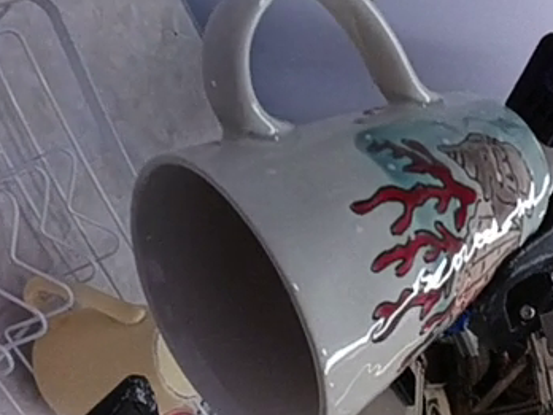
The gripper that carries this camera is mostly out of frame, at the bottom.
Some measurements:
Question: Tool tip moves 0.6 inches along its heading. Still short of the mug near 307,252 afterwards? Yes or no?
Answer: Yes.

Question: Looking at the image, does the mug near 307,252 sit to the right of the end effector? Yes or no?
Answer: No.

